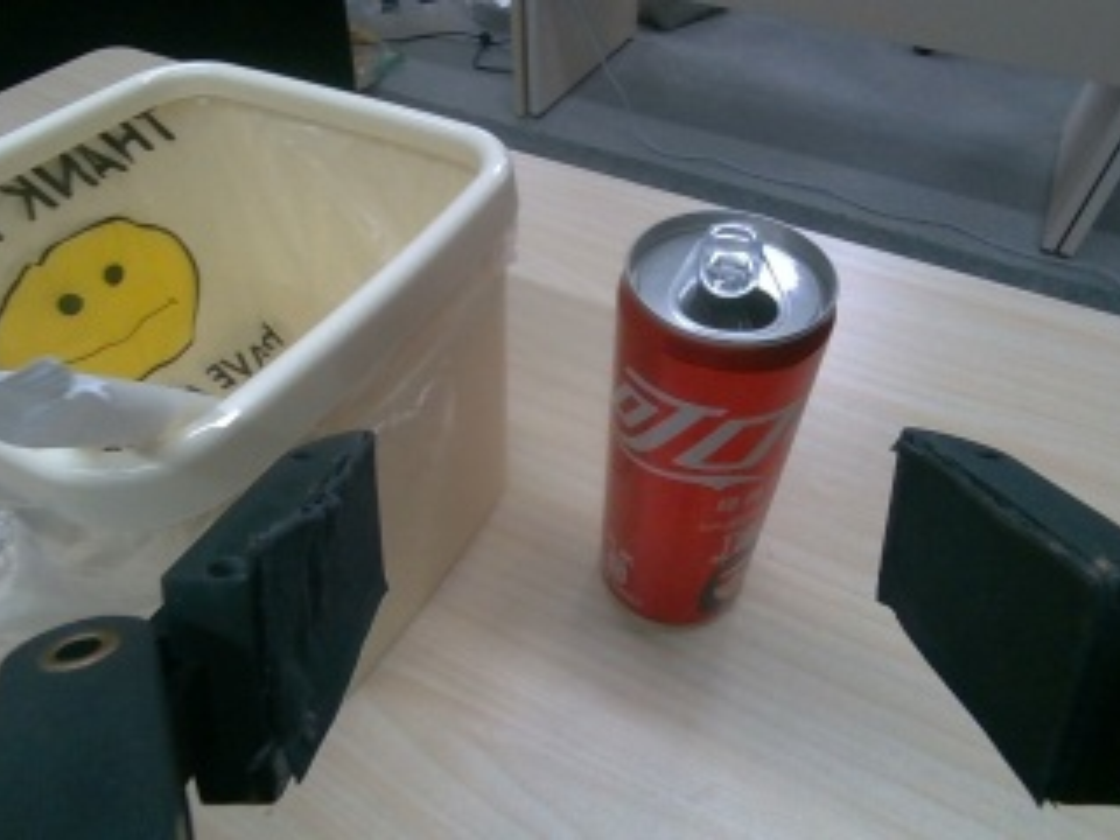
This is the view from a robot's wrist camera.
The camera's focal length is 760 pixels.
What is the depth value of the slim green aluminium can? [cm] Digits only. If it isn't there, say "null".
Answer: null
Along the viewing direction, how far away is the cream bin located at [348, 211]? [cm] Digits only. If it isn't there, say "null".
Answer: 28.6
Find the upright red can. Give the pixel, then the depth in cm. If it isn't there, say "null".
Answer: [719, 421], 19.7 cm
